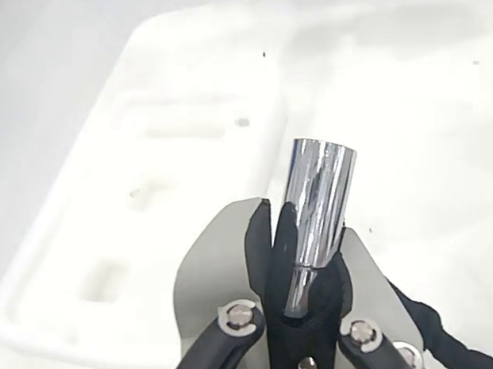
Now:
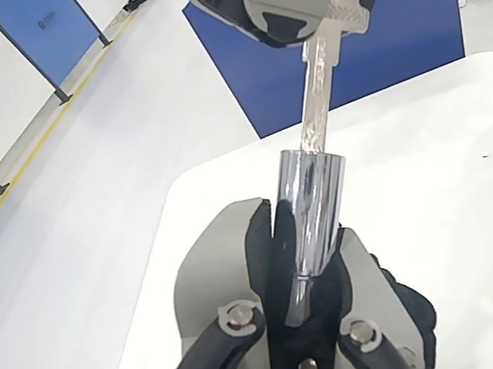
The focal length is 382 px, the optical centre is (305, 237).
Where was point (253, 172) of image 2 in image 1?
[231, 30]
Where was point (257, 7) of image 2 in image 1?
moved
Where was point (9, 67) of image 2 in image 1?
out of view
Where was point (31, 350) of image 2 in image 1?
out of view
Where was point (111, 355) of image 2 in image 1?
[46, 215]
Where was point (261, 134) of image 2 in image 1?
out of view
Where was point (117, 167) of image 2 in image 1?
[80, 18]
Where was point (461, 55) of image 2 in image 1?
out of view
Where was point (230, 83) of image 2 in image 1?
out of view
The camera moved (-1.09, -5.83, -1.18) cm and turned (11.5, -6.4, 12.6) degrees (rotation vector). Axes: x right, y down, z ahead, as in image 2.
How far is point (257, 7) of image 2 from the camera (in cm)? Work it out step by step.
Same point in image 1: it moved, so can't triangulate
Depth by eye ≈ 9.2 cm
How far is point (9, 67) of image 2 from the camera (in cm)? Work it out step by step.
Same point in image 1: out of view, so can't triangulate
Depth by eye ≈ 335.2 cm
